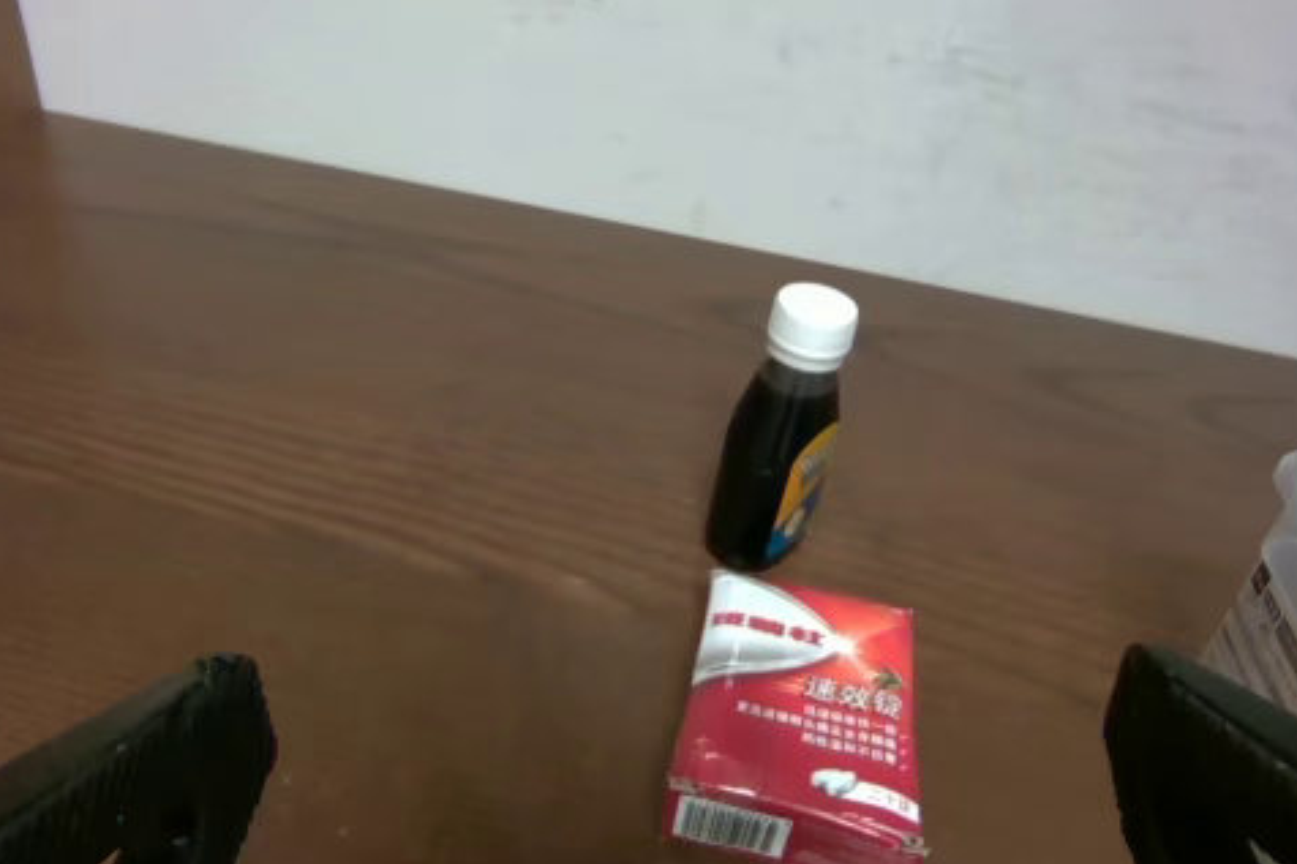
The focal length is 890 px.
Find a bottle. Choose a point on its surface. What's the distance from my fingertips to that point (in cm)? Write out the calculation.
Where the fingertips would meet: at (661, 695), depth ≈ 9.5 cm
Bottle: at (780, 437), depth ≈ 32.2 cm
Forward = object depth − fingertip depth = 32.2 − 9.5 = 22.7 cm
Right of the fingertips ≈ 4.1 cm
Down from the fingertips ≈ -1.3 cm
Straight-line distance = √(forward² + right² + down²) = √(22.7² + 4.1² + (-1.3)²) = 23.1 cm
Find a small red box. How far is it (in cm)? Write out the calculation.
Position in the image: (791, 775)
Edges: (686, 705), (913, 750)
Size in pixels = √((913 − 686)² + (750 − 705)²) = 231 px
True size ≈ 6.5 cm
Depth = focal length × true size ÷ size in pixels = 890 × 6.5 ÷ 231 = 25.0 cm
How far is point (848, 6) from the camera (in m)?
0.515
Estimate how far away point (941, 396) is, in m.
0.486
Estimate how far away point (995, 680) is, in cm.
32.2
